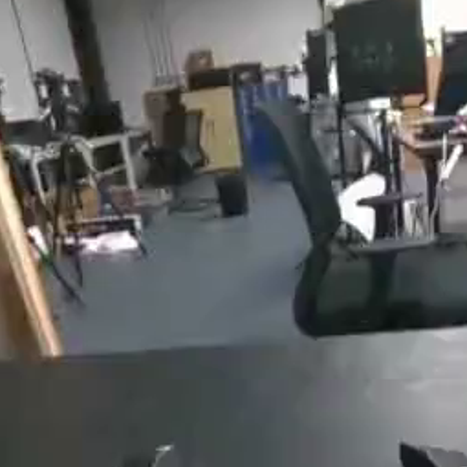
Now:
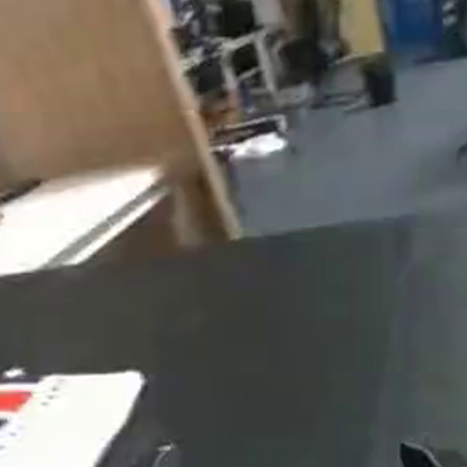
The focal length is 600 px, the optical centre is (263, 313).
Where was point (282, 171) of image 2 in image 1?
[130, 272]
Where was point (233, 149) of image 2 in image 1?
[84, 243]
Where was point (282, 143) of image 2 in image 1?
[135, 243]
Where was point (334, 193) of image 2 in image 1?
[177, 296]
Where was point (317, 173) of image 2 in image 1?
[164, 274]
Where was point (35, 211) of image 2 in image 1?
out of view
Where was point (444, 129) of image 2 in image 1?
[285, 244]
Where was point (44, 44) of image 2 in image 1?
out of view
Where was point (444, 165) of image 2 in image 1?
[281, 279]
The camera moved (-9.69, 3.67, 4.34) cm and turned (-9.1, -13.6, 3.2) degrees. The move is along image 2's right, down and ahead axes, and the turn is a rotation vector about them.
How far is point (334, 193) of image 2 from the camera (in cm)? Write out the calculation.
Match in image 1: (177, 296)
Lens distortion: small
With the camera's turn undone = (177, 296) rotated by (9.1, 13.6, -3.2) degrees = (317, 200)
Disparity in x = 317 - 334 = -17 px
Pixels from centre = 317 - 263 = 54 px
Depth = (focal length × move right - pixels from centre × move ahead) / disparity = (600 × (-9.69) - 54 × 4.34) / (-17) = (-5814 - 234.36) / (-17) = -6048.36 / (-17) = 355.8 cm
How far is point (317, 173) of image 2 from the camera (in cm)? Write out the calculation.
Match in image 1: (164, 274)
Lens distortion: small
With the camera's turn undone = (164, 274) rotated by (9.1, 13.6, -3.2) degrees = (302, 179)
Disparity in x = 302 - 317 = -15 px
Pixels from centre = 302 - 263 = 39 px
Depth = (focal length × move right - pixels from centre × move ahead) / disparity = (600 × (-9.69) - 39 × 4.34) / (-15) = (-5814 - 169.26) / (-15) = -5983.26 / (-15) = 398.9 cm
